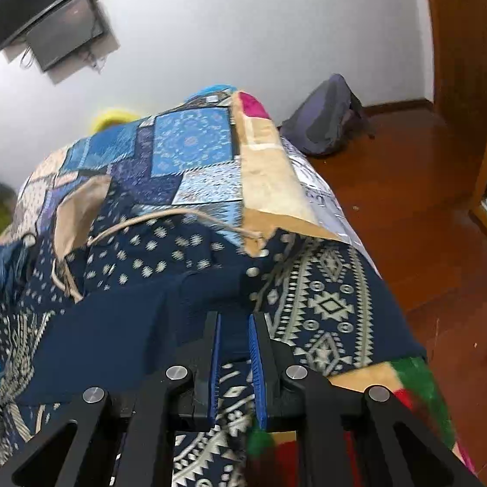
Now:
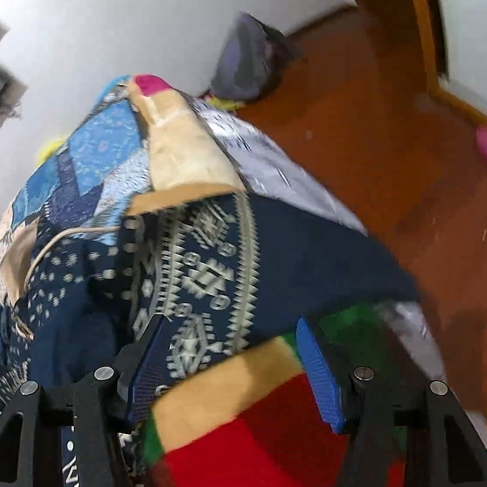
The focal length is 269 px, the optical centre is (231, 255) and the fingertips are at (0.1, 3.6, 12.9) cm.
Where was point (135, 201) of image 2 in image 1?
[244, 211]
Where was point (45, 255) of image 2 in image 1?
[148, 221]
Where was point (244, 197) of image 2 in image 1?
[355, 252]
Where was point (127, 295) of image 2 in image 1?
[253, 296]
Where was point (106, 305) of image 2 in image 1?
[242, 300]
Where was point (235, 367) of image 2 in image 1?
[360, 377]
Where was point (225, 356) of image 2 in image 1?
[354, 367]
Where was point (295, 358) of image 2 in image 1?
[397, 379]
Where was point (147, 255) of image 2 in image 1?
[281, 269]
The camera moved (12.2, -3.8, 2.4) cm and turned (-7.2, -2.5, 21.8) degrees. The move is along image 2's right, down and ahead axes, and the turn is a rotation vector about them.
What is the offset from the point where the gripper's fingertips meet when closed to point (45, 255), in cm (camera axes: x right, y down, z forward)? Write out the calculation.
In image 1: (148, 221)
Lens distortion: too large to triangulate
Depth by eye ≈ 25.5 cm
Right of the camera ≈ -21.4 cm
Down from the camera ≈ -0.1 cm
Offset = (right, down, depth) - fingertips = (-21.4, -0.1, 25.5) - (0.1, 3.6, 12.9) = (-21.5, -3.7, 12.6) cm
Would the fingertips close on that exact spot? no
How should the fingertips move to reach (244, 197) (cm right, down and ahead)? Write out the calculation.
In image 1: (355, 252)
Lens distortion: too large to triangulate
Depth by eye ≈ 24.5 cm
Right of the camera = (x - centre x) · depth / focal length = (244 - 231) · 24.5 / 269 = 1.2 cm
Down from the camera = (y - centre y) · depth / focal length = (197 - 255) · 24.5 / 269 = -5.3 cm
Offset = (right, down, depth) - fingertips = (1.2, -5.3, 24.5) - (0.1, 3.6, 12.9) = (1.1, -8.9, 11.6) cm
Would the fingertips close on that exact spot? no
